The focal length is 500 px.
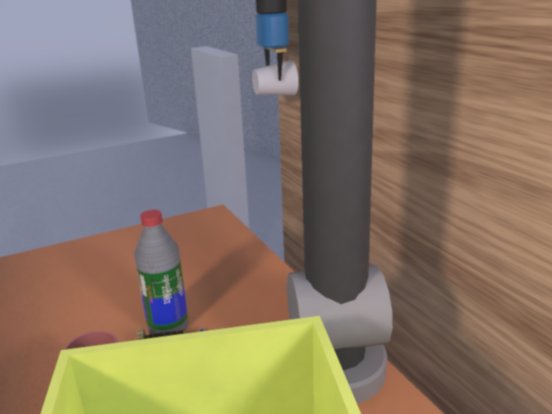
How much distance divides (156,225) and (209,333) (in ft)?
0.801

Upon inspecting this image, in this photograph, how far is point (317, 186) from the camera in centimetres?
54.8

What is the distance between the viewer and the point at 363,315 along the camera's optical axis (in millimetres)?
594

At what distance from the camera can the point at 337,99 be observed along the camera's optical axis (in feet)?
1.656

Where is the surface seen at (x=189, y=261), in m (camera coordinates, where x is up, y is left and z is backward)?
(-0.106, 0.168, -0.960)

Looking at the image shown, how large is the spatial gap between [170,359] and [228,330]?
0.213 ft

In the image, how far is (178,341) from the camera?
49.0 cm

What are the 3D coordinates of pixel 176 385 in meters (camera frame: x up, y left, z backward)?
(-0.185, 0.103, -0.513)

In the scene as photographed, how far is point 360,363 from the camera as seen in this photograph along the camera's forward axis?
64.6cm

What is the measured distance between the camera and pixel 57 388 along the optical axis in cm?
43.5

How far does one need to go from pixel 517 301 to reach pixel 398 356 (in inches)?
13.31

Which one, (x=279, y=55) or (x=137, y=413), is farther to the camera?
(x=279, y=55)

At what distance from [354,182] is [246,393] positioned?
25.4cm

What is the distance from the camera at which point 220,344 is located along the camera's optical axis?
50.1cm

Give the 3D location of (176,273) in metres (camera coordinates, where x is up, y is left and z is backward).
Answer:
(-0.098, 0.146, -0.726)

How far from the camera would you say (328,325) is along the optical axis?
0.591 meters

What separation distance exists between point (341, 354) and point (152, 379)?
24.0 centimetres

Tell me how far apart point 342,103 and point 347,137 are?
0.036m

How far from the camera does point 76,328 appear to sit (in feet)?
2.572
